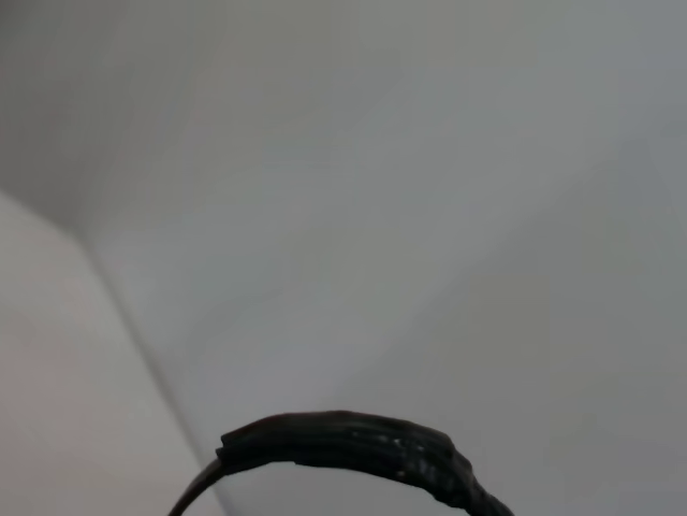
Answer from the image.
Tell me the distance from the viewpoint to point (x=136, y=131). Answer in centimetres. 88.9 centimetres from the camera.
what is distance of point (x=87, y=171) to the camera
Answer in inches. The depth is 35.9 inches.
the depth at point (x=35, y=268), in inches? Approximately 25.9 inches.
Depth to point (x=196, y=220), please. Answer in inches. Maybe 29.3 inches.
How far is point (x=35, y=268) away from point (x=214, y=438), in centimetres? 25.3 centimetres
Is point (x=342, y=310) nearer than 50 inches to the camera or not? Yes
